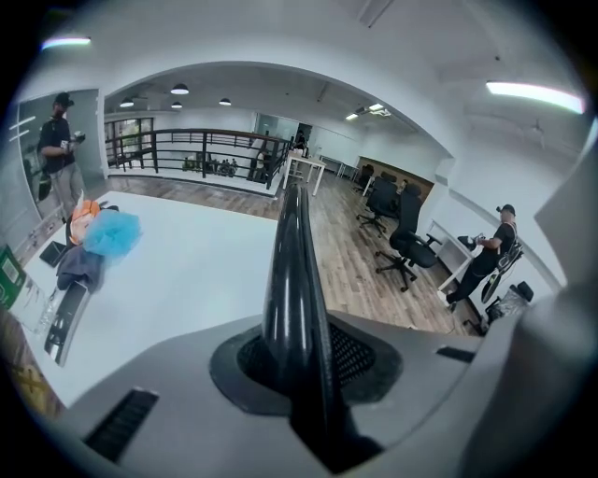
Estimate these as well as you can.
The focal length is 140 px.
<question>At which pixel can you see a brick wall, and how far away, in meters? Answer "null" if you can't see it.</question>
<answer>null</answer>
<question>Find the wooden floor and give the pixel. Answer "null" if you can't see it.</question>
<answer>(346, 257)</answer>
